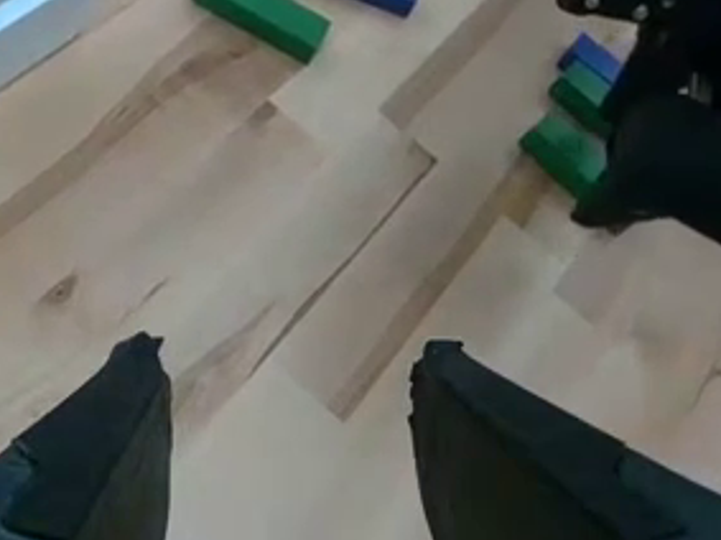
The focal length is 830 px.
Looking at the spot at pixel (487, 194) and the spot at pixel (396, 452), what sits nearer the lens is the spot at pixel (396, 452).
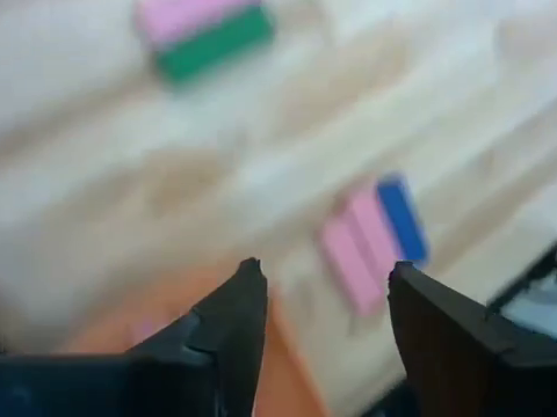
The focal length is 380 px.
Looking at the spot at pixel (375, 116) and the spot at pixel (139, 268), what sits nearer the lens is the spot at pixel (139, 268).
